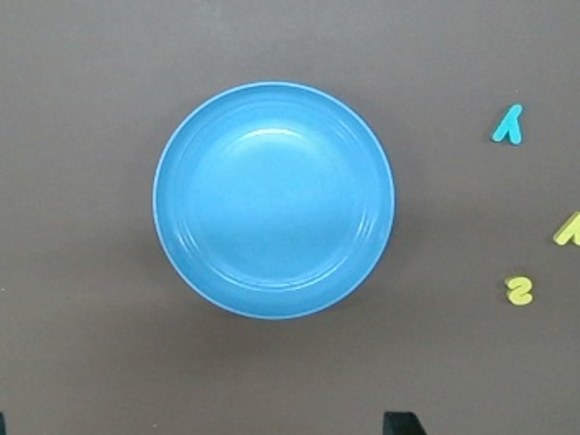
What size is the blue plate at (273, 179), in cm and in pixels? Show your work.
Physical size ≈ 19.7 cm
Edge pixels: (153, 201), (393, 201)
Size in pixels = 393 - 153 = 240 px
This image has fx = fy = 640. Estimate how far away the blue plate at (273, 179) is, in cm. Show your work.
Distance = focal length * physical size / size in pixels = 640 * 19.7 / 240 = 52.5 cm
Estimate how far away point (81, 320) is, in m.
0.57
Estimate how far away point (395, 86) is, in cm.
53.0
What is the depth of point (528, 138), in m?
0.53
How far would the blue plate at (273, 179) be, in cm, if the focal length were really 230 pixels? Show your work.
Distance = focal length * physical size / size in pixels = 230 * 19.7 / 240 = 18.9 cm
